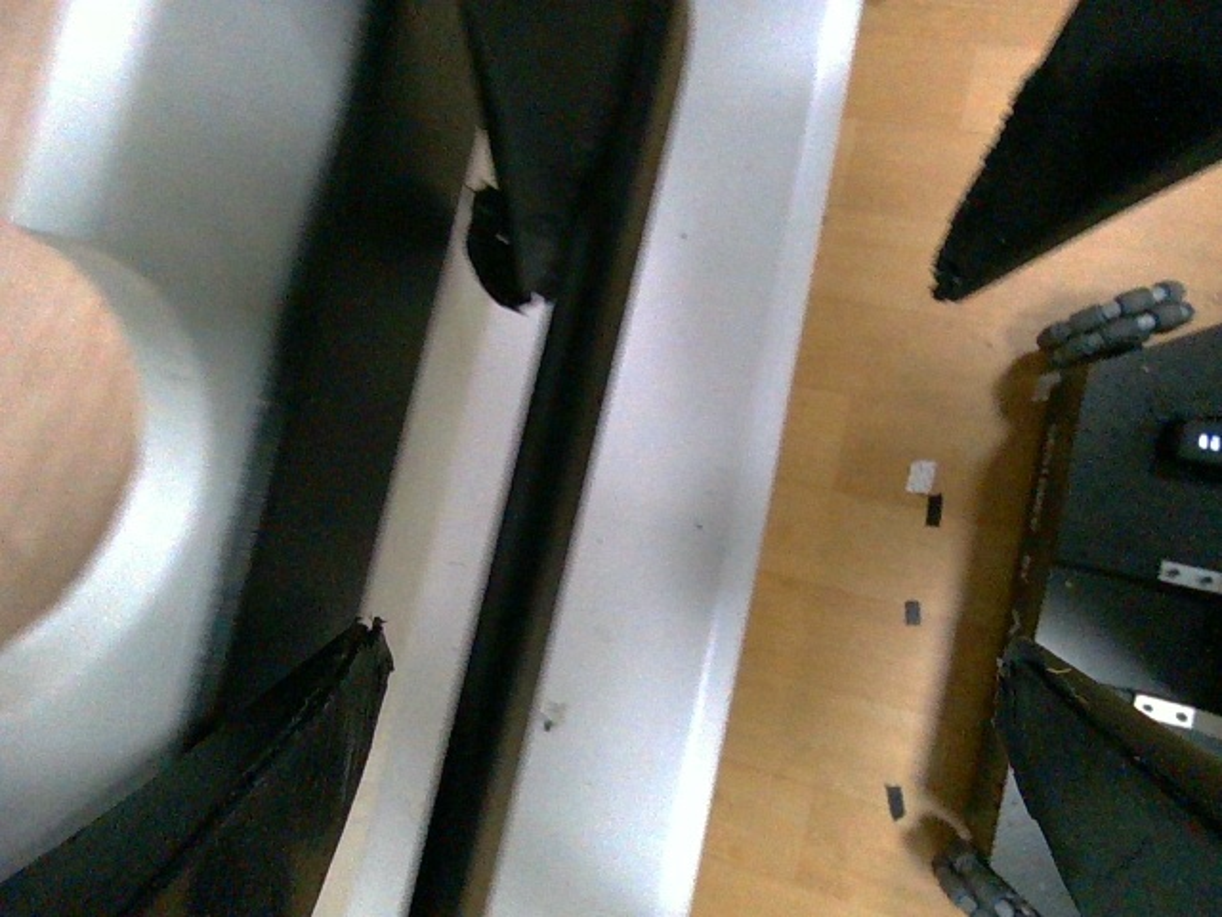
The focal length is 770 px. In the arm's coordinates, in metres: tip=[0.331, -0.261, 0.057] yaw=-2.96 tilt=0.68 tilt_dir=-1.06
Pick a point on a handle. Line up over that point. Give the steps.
Handle: at (545, 497)
Going straight down, the gripper lands at: (746, 588)
Offset right in the image ≈ -0.011 m
Offset up in the image ≈ 0.016 m
Image right, in the arm's axes = (cos(yaw), sin(yaw)) = (cos(-2.96), sin(-2.96)) = (-0.984, -0.181)
Image up, in the arm's axes = (-sin(yaw), cos(yaw)) = (0.181, -0.984)
Move = offset right × image right + offset up × image up = -0.011 × (-0.984, -0.181) + 0.016 × (0.181, -0.984) = (0.014, -0.014) m
Target = tip + move = (0.331, -0.261) + (0.014, -0.014) = (0.345, -0.275) m
Length of the move = √(0.014² + (-0.014)²) = 0.01980 m
Lined up before moving (within 0.02 m)? 0.01980 < 0.02, so yes
